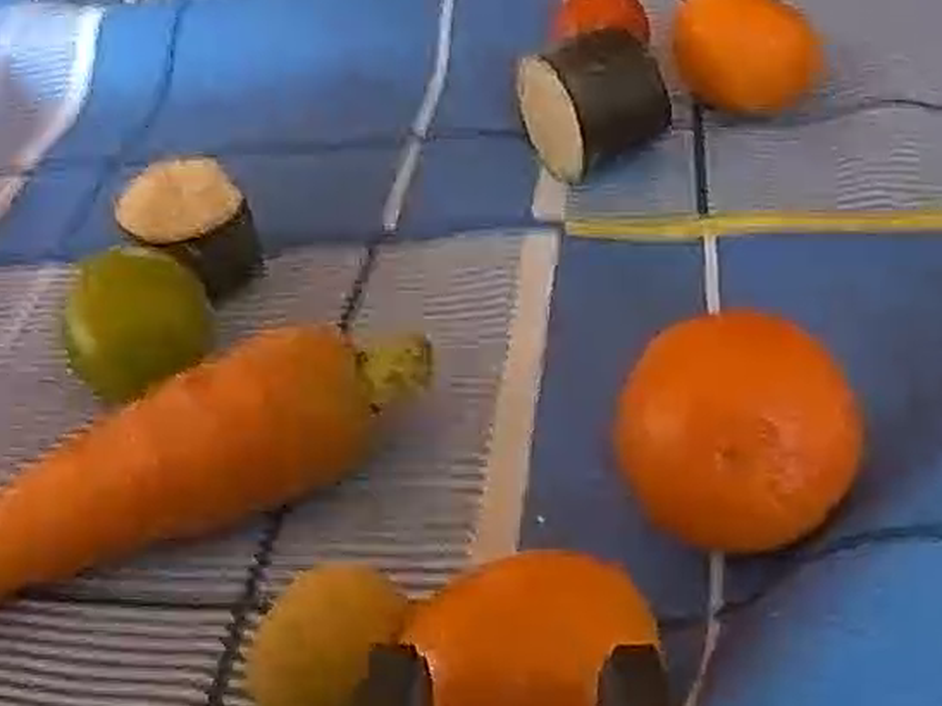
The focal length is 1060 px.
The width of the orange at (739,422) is 3.7 centimeters.
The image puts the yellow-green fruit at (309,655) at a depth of 14.8 centimeters.
